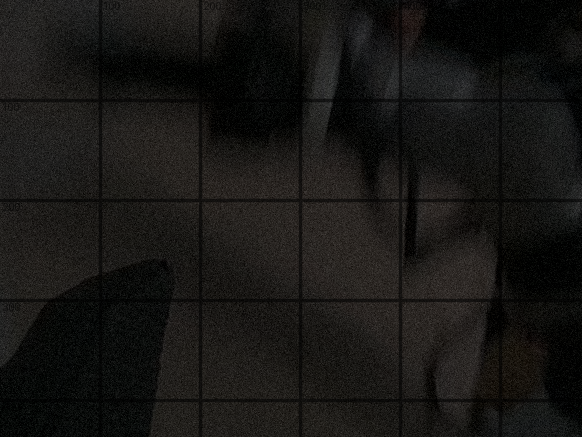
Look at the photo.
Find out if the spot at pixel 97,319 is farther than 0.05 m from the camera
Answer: Yes.
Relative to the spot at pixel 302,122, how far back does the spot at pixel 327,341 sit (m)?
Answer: 0.078 m.
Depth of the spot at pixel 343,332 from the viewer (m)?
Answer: 0.405 m.
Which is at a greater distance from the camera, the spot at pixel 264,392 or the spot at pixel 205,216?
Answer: The spot at pixel 205,216.
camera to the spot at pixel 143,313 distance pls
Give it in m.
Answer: 0.090 m.
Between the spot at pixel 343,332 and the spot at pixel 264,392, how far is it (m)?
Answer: 0.090 m.
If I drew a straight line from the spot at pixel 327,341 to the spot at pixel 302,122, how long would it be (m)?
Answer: 0.143 m.
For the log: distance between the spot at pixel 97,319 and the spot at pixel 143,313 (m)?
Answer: 0.015 m.
